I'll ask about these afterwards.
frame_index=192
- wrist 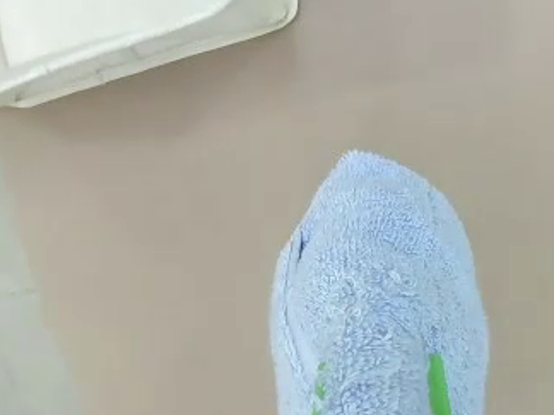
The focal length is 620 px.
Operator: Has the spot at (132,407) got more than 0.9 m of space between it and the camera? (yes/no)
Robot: No
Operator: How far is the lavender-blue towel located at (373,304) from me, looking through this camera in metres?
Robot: Maybe 0.146 m.
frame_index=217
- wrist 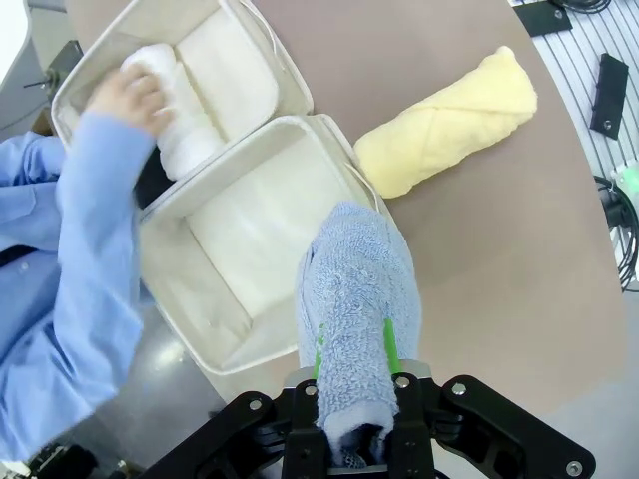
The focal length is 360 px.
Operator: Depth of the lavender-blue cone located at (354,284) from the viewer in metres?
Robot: About 0.153 m from the camera.
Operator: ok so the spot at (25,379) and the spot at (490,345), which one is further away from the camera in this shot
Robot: Farther: the spot at (490,345)
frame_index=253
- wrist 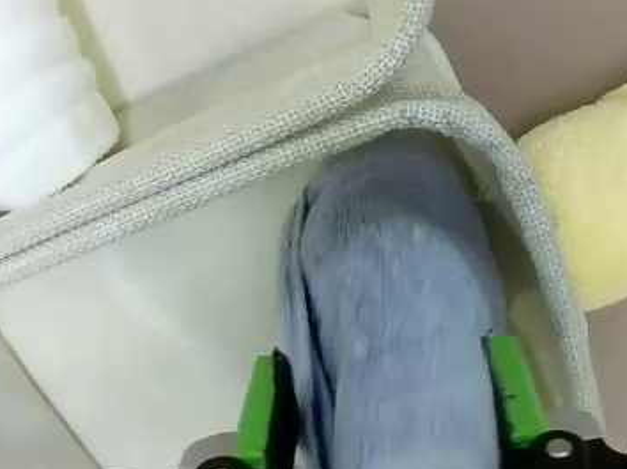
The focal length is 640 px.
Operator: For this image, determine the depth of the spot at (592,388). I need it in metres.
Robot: Roughly 0.171 m from the viewpoint.
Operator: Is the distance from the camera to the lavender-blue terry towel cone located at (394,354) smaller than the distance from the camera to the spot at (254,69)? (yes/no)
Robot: Yes
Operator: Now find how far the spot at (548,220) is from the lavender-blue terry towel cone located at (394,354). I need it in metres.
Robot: It comes to 0.058 m.
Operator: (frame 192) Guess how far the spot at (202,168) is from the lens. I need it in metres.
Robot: 0.503 m.
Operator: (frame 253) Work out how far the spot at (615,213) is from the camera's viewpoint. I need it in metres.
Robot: It's roughly 0.217 m from the lens.
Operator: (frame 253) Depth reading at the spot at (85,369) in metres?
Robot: Around 0.335 m.
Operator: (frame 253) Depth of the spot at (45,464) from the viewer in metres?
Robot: 0.323 m.
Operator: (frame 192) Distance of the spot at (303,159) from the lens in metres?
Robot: Maybe 0.484 m.
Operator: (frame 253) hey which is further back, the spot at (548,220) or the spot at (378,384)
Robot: The spot at (548,220) lies farther out.
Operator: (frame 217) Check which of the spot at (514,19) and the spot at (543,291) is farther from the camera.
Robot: The spot at (543,291).
